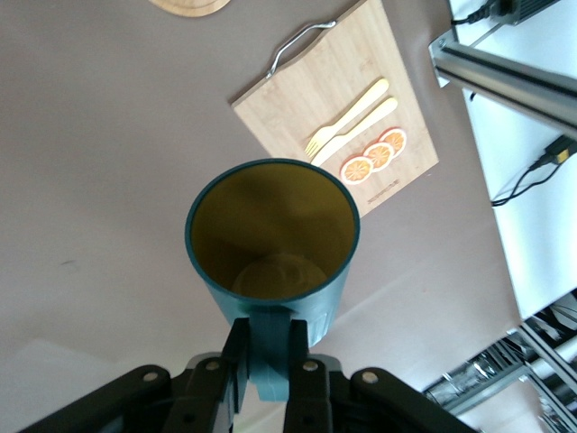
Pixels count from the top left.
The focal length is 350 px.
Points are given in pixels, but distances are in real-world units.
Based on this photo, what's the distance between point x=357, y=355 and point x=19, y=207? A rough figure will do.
93 centimetres
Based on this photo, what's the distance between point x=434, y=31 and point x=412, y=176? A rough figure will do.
25 centimetres
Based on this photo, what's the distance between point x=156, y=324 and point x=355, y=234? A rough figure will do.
65 centimetres
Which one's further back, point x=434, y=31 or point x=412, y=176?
point x=412, y=176
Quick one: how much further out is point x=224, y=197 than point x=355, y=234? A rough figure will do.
3 centimetres
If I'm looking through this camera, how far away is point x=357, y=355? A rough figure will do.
106 centimetres
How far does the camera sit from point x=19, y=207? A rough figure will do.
48 centimetres
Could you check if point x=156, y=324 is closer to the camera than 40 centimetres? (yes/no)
no
